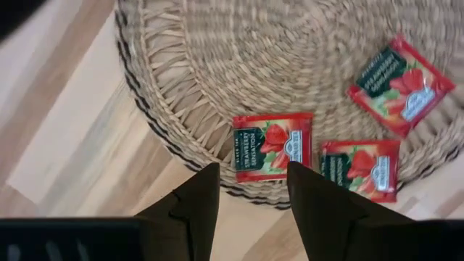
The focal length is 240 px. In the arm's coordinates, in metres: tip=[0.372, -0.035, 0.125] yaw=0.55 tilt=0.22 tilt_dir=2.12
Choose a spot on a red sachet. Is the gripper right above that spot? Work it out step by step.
Red sachet: pixel (273, 146)
Going straight down, the gripper lands at: (244, 136)
Error right in the image ≈ 0.028 m
Error up in the image ≈ -0.009 m
Image right, in the arm's axes = (cos(yaw), sin(yaw)) = (cos(0.55), sin(0.55)) = (0.853, 0.523)
Image up, in the arm's axes = (-sin(yaw), cos(yaw)) = (-0.523, 0.853)
Move = error right × image right + error up × image up = 0.028 × (0.853, 0.523) + (-0.009) × (-0.523, 0.853) = (0.029, 0.007) m
Target = tip + move = (0.372, -0.035) + (0.029, 0.007) = (0.401, -0.028) m
Length of the move = √(0.029² + 0.007²) = 0.030 m
Lined up (within 0.02 m)? 0.030 ≥ 0.02, so no
